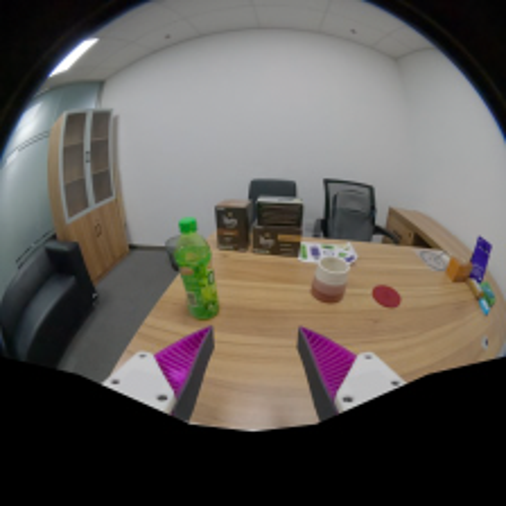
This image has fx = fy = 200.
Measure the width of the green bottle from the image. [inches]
2.2
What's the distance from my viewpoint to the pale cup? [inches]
15.0
